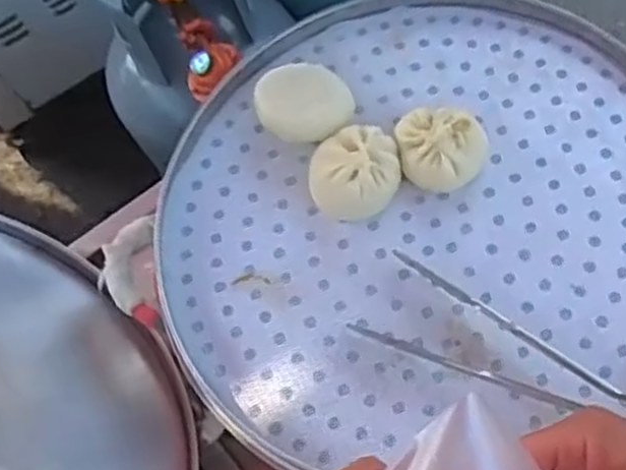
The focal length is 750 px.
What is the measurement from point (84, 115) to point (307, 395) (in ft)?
4.14

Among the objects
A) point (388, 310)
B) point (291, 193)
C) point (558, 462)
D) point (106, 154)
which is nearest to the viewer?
point (558, 462)

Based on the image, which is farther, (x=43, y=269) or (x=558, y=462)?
(x=43, y=269)

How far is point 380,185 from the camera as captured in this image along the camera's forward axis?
25.22 inches

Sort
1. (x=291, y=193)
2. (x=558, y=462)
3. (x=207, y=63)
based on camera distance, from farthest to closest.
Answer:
(x=207, y=63) → (x=291, y=193) → (x=558, y=462)

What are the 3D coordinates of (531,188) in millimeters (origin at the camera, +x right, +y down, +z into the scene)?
(194, -42, 648)

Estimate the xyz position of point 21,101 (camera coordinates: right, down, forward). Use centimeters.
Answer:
(-56.5, -26.1, 163.8)

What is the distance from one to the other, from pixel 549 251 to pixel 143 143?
30.83 inches

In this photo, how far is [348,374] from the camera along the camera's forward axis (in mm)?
610

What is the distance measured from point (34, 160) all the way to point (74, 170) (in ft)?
0.26

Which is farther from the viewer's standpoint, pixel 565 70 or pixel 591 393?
pixel 565 70

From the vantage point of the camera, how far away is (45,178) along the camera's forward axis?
1.74 metres

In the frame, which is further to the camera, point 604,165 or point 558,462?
point 604,165

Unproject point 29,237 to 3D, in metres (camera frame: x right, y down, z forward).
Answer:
(-0.257, 0.004, 0.756)

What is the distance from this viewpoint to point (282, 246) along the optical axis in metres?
0.67

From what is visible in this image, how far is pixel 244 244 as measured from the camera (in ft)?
2.23

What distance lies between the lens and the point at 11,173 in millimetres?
1741

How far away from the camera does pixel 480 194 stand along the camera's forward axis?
0.66 meters

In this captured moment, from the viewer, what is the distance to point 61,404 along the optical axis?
653 millimetres

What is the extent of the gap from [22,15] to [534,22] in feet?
3.59

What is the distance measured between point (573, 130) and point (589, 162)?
3.4cm

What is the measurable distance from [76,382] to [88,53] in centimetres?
109.0

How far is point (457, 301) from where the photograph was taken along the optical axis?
24.33 inches
